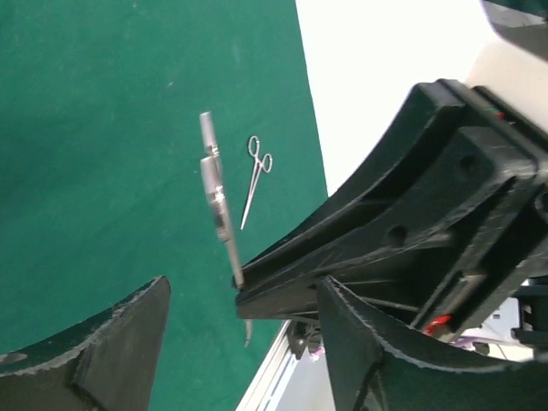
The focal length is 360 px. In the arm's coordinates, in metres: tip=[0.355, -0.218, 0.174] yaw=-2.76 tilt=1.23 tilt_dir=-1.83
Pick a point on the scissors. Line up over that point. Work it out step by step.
Scissors: pixel (264, 163)
Where the gripper would land: (35, 258)
Error right in the picture ≈ 0.305 m
Error up in the picture ≈ 0.111 m
Picture right, in the arm's axes = (cos(yaw), sin(yaw)) = (cos(-2.76), sin(-2.76)) = (-0.928, -0.372)
Picture up, in the arm's axes = (-sin(yaw), cos(yaw)) = (0.372, -0.928)
Move = error right × picture right + error up × picture up = 0.305 × (-0.928, -0.372) + 0.111 × (0.372, -0.928) = (-0.242, -0.216) m
Target = tip + move = (0.355, -0.218) + (-0.242, -0.216) = (0.113, -0.434) m
Length of the move = √((-0.242)² + (-0.216)²) = 0.324 m
Lined up already (within 0.02 m)? 0.324 ≥ 0.02, so no
